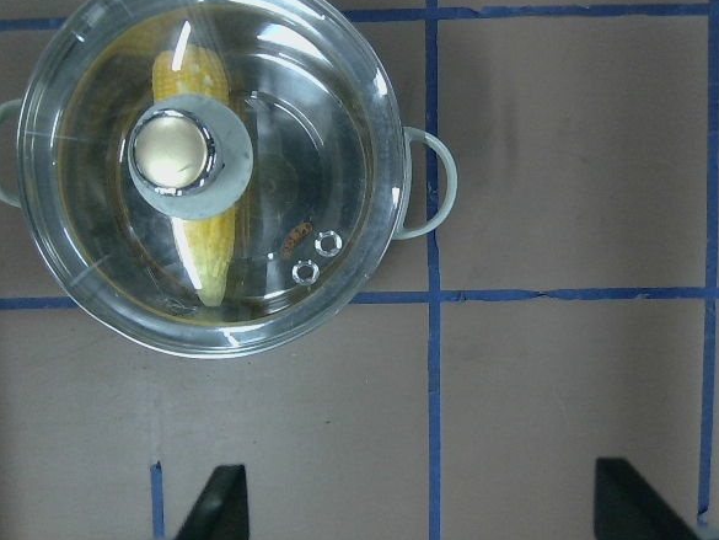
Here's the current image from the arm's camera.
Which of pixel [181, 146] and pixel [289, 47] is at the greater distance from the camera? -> Pixel [289, 47].
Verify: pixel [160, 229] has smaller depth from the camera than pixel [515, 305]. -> Yes.
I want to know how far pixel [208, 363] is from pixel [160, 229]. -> Roughly 5.4 in.
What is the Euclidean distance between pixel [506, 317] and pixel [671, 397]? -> Roughly 6.2 in.
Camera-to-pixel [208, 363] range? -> Roughly 19.7 in.
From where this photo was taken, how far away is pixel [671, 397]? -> Roughly 19.1 in.
